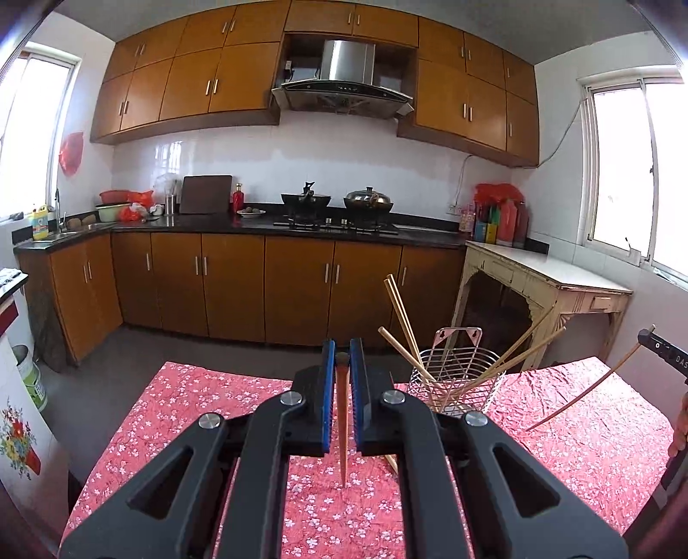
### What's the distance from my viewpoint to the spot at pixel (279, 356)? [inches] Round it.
59 in

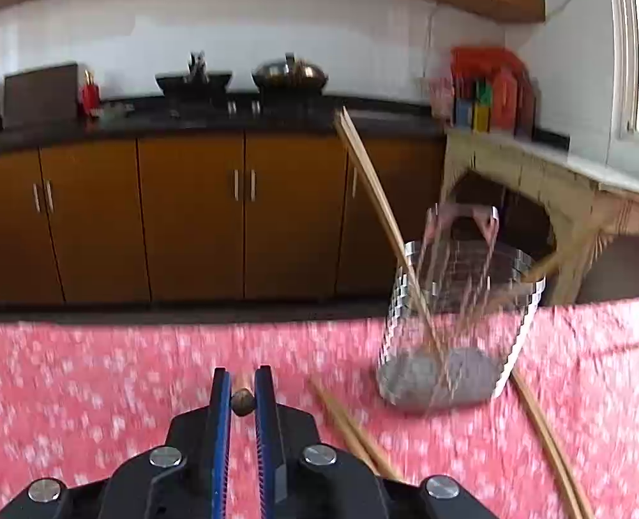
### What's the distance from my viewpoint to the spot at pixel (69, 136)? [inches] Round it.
44 in

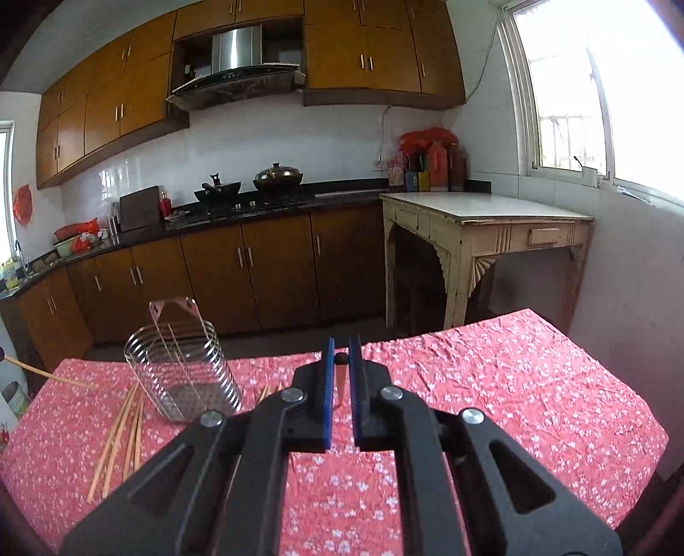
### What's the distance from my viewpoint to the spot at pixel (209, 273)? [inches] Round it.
53 in

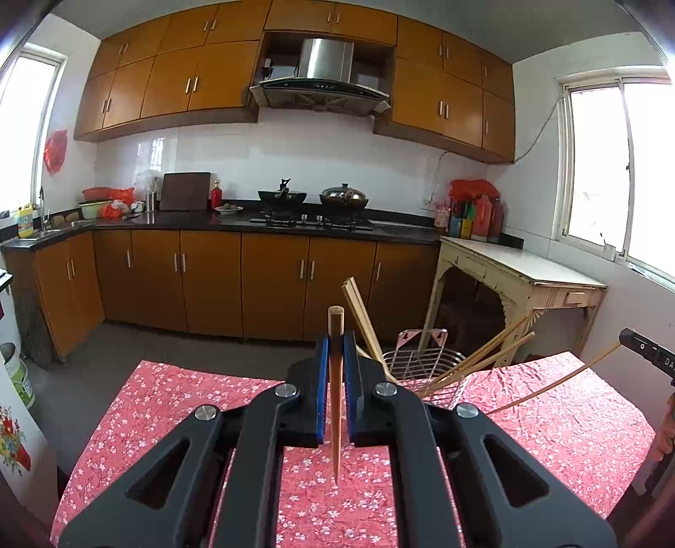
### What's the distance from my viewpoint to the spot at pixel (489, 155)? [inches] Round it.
65 in

